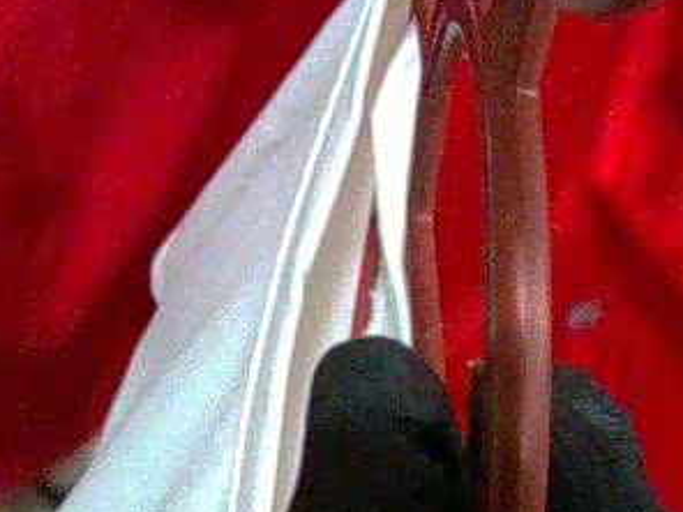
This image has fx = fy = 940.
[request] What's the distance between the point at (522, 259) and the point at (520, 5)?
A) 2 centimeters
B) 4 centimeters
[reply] A
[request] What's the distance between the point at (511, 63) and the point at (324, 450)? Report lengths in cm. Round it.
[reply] 3 centimeters
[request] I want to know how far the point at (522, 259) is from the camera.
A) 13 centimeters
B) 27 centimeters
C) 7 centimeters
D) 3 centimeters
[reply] C
